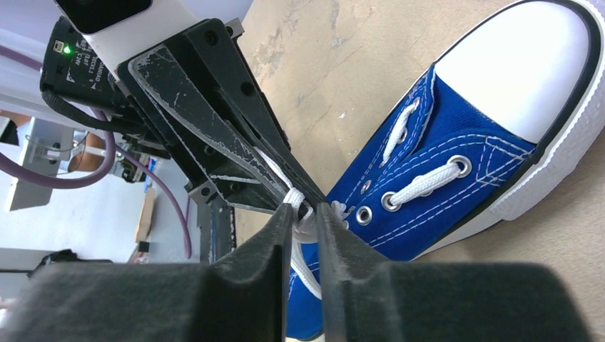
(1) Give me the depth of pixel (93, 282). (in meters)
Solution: About 0.033 meters from the camera.
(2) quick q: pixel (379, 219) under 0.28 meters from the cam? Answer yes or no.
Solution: yes
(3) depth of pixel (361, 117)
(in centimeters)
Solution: Maybe 25.4 centimeters.
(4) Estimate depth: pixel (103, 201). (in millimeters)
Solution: About 2502 millimeters.
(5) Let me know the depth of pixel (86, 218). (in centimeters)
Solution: Maybe 242.0 centimeters.
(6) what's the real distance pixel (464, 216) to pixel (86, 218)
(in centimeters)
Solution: It's about 293.7 centimeters.
